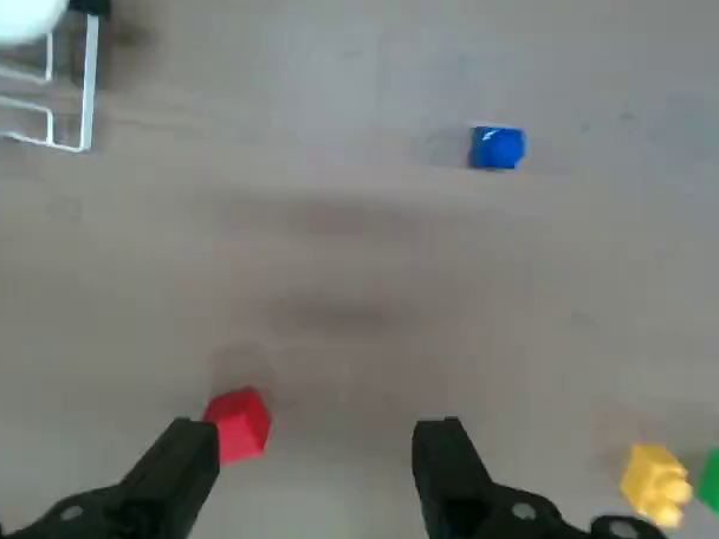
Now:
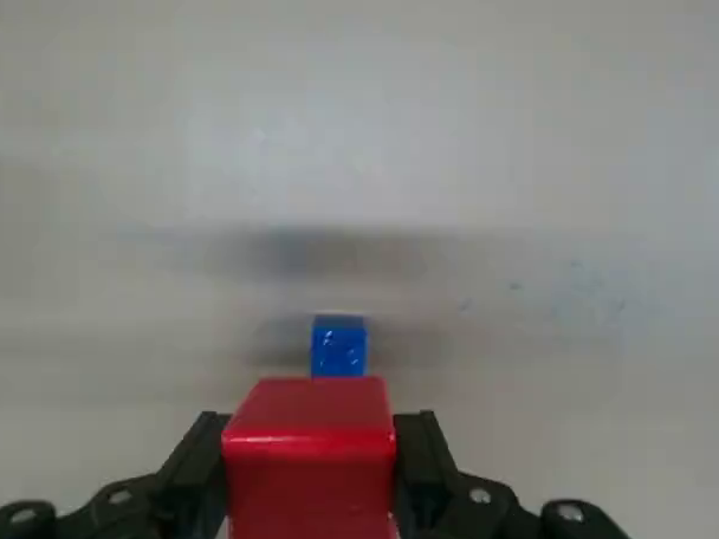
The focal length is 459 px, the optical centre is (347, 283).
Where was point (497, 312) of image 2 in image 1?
[610, 135]
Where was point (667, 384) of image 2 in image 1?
out of view
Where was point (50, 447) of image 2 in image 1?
[266, 218]
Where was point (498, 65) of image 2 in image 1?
out of view
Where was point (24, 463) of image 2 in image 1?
[245, 229]
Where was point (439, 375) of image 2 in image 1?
[559, 182]
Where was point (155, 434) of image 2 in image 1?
[344, 213]
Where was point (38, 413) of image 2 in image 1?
[260, 190]
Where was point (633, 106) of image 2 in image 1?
out of view
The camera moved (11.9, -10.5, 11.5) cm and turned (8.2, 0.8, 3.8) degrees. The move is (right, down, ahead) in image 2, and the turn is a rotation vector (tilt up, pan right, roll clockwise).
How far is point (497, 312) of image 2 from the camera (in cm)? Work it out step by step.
Same point in image 1: (610, 135)
Lens distortion: small
Without the rotation = (610, 135) rotated by (-8.2, -0.8, -3.8) degrees = (584, 190)
Parallax in y = 190 - 312 = -122 px
Pixels from centre = 190 - 283 = -93 px
Depth = (focal length * move down - pixels from centre * move ahead) / parallax = (459 * (-10.5) - (-93) * 11.5) / (-122) = (-4819.5 - (-1069.5)) / (-122) = -3750 / (-122) = 30.7 cm
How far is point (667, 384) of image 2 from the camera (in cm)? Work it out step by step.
Same point in image 1: out of view, so can't triangulate
Depth ~ 31.3 cm
